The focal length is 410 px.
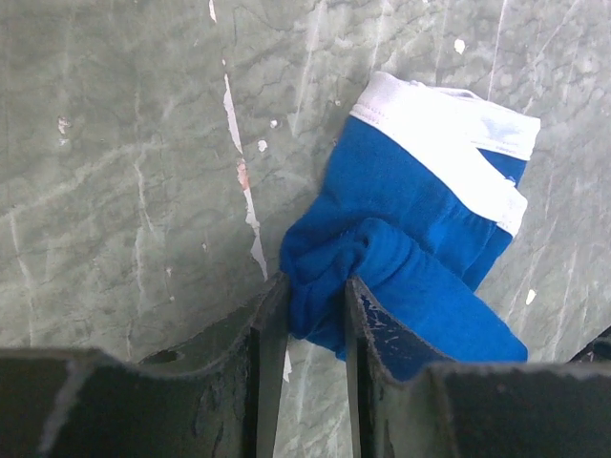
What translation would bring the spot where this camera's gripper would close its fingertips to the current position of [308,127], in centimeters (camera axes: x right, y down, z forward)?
(-0.2, -5.6, 0.4)

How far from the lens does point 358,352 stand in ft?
0.258

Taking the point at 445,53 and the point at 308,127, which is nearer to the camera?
the point at 308,127

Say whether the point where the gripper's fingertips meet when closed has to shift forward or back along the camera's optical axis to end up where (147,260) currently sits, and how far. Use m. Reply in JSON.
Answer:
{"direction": "back", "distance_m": 0.018}

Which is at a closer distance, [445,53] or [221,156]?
[221,156]

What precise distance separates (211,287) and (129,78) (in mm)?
69

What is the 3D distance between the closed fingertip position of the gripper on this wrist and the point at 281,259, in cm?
1.5

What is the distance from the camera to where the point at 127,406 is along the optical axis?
4.1 cm

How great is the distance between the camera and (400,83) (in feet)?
0.537

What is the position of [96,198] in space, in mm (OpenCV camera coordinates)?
(-60, -9, 122)

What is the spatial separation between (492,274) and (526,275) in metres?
0.037

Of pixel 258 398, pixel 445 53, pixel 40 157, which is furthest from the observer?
pixel 445 53

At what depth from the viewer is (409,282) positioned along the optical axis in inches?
5.87

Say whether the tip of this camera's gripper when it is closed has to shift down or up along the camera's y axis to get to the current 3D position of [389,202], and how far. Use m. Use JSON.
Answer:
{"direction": "up", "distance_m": 0.028}

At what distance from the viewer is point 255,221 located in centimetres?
14.8

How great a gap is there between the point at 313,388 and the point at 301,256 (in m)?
0.061

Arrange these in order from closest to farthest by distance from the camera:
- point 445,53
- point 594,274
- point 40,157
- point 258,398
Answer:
1. point 258,398
2. point 40,157
3. point 445,53
4. point 594,274

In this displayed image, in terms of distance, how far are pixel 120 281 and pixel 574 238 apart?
0.280m

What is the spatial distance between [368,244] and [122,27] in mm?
100

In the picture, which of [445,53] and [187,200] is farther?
[445,53]

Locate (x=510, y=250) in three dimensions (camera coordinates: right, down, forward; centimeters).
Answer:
(11.9, 1.2, 23.2)

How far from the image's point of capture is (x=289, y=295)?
0.472ft

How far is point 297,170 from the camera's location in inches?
6.04

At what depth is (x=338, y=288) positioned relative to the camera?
14.4cm

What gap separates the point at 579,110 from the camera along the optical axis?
250 mm

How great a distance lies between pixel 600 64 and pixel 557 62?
54mm

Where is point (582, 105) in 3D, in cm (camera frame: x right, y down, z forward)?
(17.8, -7.9, 25.1)
